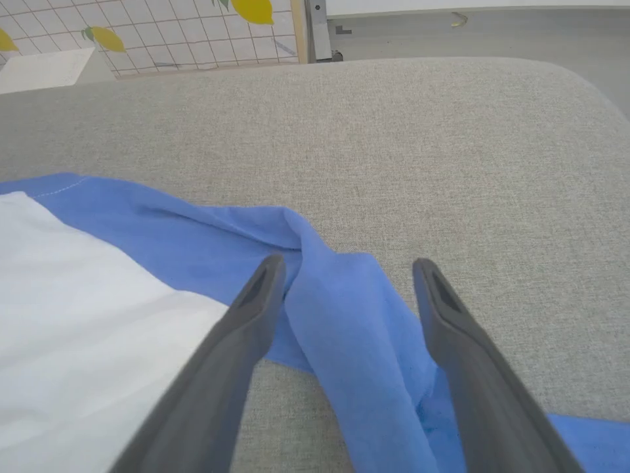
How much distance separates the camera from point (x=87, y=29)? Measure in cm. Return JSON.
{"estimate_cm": 70.1}

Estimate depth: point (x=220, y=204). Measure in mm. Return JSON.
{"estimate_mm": 214}

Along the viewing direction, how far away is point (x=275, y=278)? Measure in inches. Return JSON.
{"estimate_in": 3.8}

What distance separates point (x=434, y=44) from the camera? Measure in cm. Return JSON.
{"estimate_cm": 88.6}

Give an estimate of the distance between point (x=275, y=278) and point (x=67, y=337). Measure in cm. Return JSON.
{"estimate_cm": 12.4}

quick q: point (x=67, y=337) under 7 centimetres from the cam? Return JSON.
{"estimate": false}

